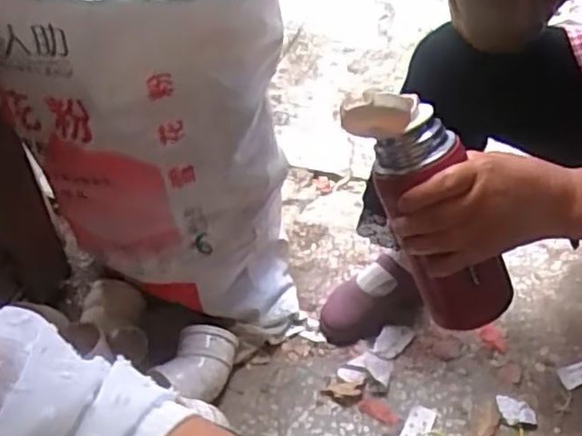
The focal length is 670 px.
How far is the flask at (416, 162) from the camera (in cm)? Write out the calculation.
Edges: (383, 92), (490, 324)
True span ≈ 20.5 cm
Span in the image = sqrt((490 - 383)^2 + (324 - 92)^2) = 255 px
Distance from the camera = focal length * true span / span in the image = 670 * 20.5 / 255 = 53.9 cm
